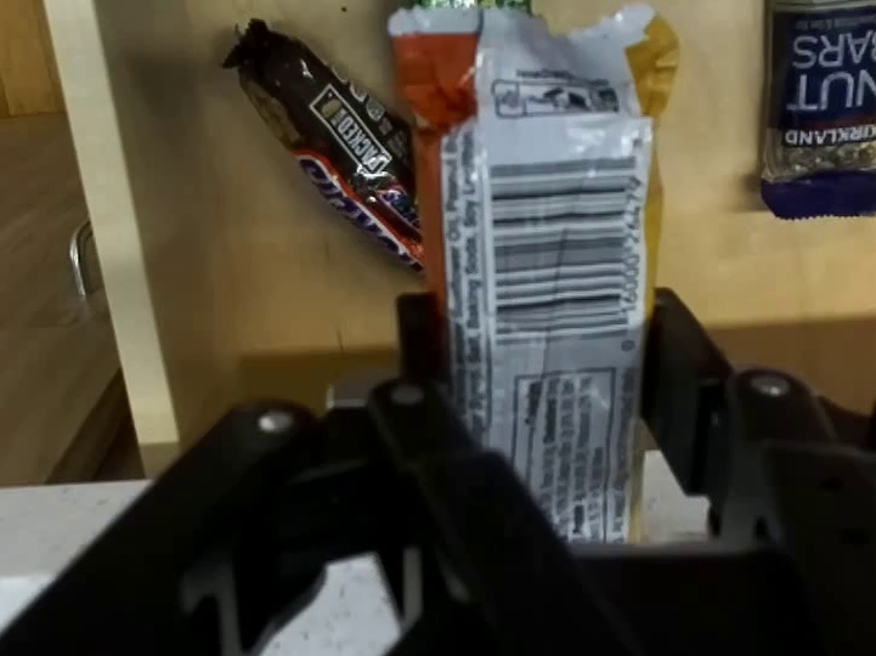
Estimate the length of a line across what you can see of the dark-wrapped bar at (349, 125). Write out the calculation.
True size ≈ 3.5 cm
Edges: (310, 177), (373, 94)
Apparent size = √((373 - 310)² + (177 - 94)²) = 104 px
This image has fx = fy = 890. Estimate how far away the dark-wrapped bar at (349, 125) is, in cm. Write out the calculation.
Depth = focal length × true size / apparent size = 890 × 3.5 / 104 = 30.0 cm
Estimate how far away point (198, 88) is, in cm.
31.7
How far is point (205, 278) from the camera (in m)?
0.310
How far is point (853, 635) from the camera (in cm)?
7.3
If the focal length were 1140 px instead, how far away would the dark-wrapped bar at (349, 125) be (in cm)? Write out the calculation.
Depth = focal length × true size / apparent size = 1140 × 3.5 / 104 = 38.4 cm
